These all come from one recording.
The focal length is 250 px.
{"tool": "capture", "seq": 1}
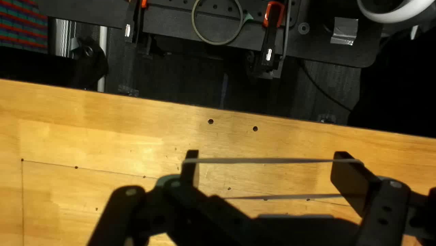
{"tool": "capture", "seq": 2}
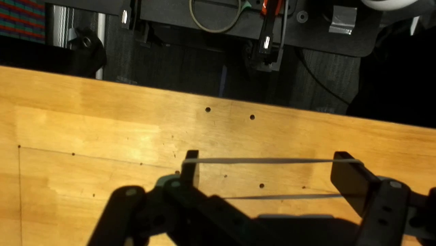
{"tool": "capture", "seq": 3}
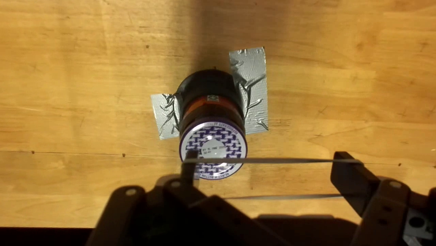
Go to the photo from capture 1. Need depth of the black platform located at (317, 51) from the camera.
About 41.2 centimetres.
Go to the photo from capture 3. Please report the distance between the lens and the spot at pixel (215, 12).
About 31.7 centimetres.
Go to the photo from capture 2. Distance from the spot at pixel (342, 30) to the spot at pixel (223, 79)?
About 84.5 centimetres.
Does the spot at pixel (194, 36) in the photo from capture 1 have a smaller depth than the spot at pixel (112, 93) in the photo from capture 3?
Nope.
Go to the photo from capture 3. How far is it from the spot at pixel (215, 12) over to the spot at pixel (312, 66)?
About 15.0 centimetres.
